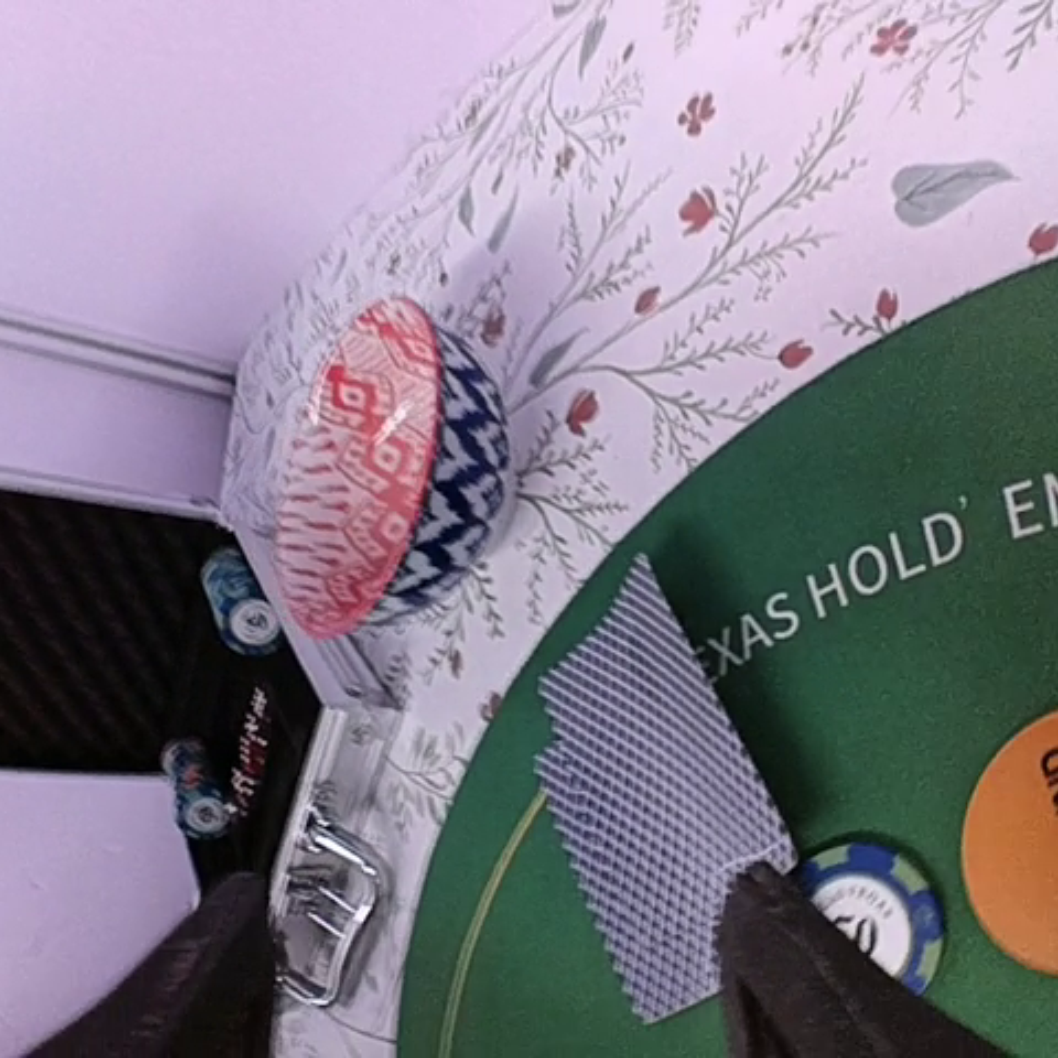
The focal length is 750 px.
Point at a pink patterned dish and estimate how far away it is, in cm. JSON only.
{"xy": [360, 452], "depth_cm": 30.0}
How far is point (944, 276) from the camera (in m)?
0.14
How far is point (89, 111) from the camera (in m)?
0.36
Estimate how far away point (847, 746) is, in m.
0.14
